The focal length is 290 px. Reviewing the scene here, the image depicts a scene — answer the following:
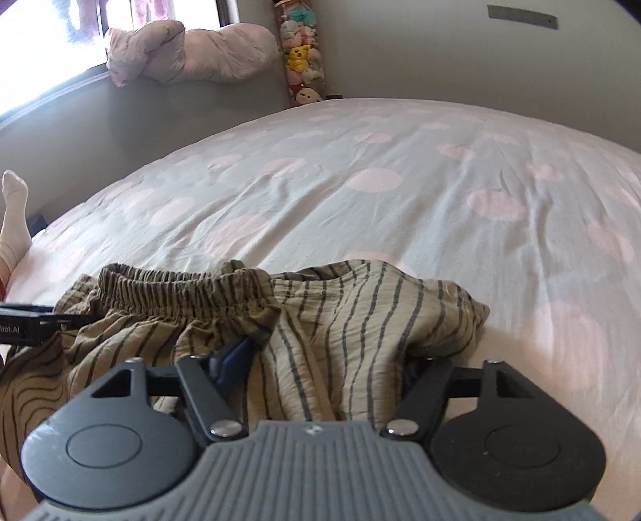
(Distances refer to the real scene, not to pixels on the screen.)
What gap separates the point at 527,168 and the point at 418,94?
150.1 cm

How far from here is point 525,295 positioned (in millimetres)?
164

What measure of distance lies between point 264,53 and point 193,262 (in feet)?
5.771

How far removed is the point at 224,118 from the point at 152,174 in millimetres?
1246

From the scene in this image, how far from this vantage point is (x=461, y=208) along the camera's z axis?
25.1 cm

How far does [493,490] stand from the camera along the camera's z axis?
34mm

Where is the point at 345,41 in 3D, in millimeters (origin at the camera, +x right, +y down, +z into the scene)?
(192, -1487, 1509)

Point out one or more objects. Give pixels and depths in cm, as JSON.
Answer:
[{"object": "rolled duvet", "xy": [188, 51], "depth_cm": 110.1}, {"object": "waistband", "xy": [180, 292], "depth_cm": 14.5}]

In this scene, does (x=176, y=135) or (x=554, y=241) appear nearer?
(x=554, y=241)

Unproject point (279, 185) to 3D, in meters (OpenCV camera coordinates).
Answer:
(-0.043, -0.100, 0.340)

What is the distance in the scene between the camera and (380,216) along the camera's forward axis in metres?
0.254

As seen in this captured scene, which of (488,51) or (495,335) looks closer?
(495,335)

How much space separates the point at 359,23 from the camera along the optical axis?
1.369 meters

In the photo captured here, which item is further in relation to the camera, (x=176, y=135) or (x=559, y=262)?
(x=176, y=135)

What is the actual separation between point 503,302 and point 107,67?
1.563 meters

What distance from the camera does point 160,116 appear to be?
1.241 meters

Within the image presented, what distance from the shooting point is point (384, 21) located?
1284 millimetres

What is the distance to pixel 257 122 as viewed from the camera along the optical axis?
790 mm
